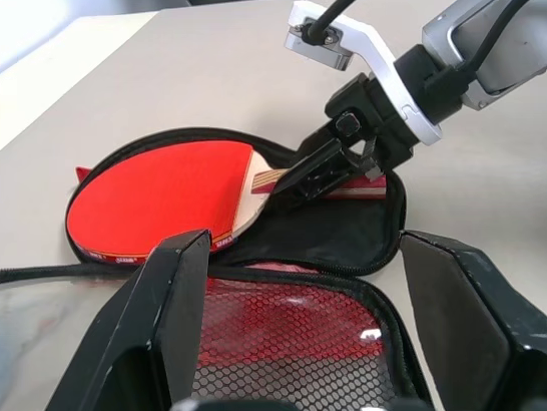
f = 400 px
d_depth(pixel [272, 277], pixel [498, 19]) ... 7.0 cm
range to pixel [265, 215] ... 29.9 cm
depth of pixel [298, 268] ... 25.5 cm
pixel [360, 337] distance from lens ... 22.0 cm
range to pixel [386, 339] ... 21.7 cm
straight-line distance pixel [272, 277] to pixel [265, 215] ... 6.2 cm
depth at pixel [298, 37] ... 22.4 cm
Distance (pixel [386, 339], pixel [360, 337]) ... 1.4 cm
